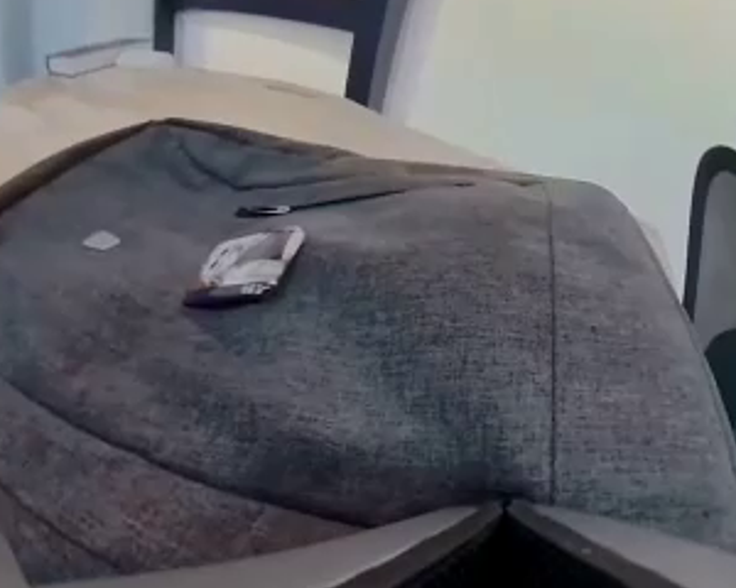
Give me the depth of the surface at (631, 574). [millimetres] Digits only. Answer: 49
For the surface at (231, 96) and the surface at (214, 131), how much farther from the camera is the first (millimetres)? Digits only. Answer: 311
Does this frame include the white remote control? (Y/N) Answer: N
